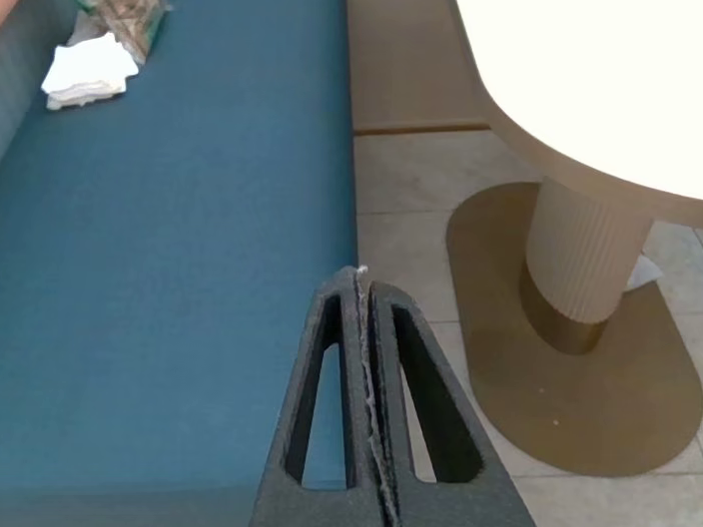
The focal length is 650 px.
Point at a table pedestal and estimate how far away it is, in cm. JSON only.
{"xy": [583, 372], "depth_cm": 117.1}
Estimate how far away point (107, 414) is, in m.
0.632
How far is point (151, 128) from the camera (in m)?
0.959
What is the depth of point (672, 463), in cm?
106.7
